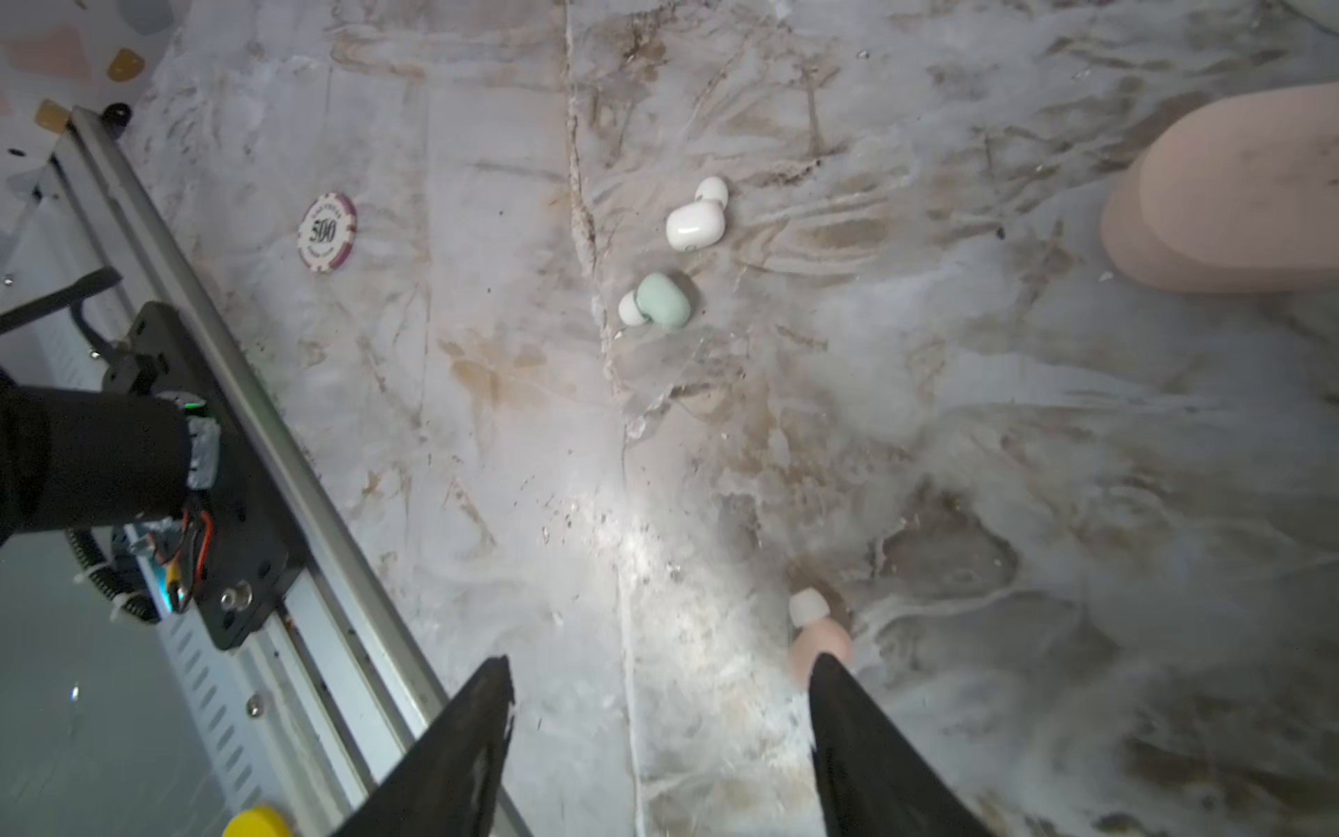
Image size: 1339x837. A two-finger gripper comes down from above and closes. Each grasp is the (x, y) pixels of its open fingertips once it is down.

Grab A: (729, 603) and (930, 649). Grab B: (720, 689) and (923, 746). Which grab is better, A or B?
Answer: A

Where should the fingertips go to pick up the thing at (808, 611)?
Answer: [[758, 621], [891, 653]]

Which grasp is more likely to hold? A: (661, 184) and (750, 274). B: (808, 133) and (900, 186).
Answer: A

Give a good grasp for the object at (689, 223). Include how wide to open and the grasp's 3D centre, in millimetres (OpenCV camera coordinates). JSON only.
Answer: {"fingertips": [[671, 195], [744, 257]], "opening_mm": 39, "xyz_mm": [17, -66, 175]}

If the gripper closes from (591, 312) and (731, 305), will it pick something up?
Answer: Yes

